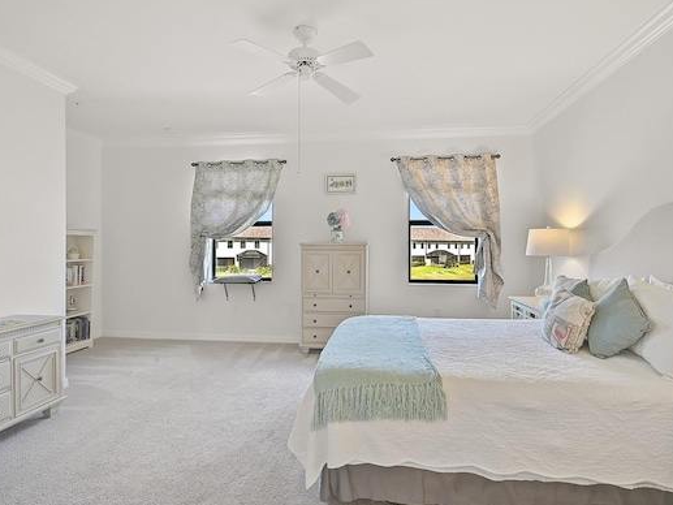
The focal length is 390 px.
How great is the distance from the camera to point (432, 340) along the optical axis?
8.04 feet

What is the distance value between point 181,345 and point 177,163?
2343mm

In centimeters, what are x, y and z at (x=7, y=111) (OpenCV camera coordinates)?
(-245, -105, 294)

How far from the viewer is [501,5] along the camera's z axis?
227 cm

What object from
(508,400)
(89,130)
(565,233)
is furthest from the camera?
(89,130)

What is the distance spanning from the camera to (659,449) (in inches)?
64.8

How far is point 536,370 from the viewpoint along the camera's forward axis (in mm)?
1902

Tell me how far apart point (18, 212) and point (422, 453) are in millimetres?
3335

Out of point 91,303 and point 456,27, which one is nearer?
point 456,27

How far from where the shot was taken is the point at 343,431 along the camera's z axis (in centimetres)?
183

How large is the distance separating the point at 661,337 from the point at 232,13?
9.46ft

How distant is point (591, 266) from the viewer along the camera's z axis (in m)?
3.24

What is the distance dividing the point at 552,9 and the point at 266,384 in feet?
11.5

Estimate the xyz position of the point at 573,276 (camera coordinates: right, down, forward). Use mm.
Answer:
(2177, 220, 3614)

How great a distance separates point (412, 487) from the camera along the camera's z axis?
6.06 ft

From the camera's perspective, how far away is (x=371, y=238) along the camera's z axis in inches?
193

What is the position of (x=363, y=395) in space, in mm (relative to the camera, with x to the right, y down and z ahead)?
(128, 664, 1846)

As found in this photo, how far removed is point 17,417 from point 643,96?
4.66m

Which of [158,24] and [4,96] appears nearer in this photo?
[158,24]

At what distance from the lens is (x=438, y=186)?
4671mm

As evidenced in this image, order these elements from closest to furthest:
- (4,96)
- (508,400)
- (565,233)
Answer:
(508,400)
(4,96)
(565,233)

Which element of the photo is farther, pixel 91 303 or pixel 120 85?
pixel 91 303

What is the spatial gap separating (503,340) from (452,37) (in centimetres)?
200
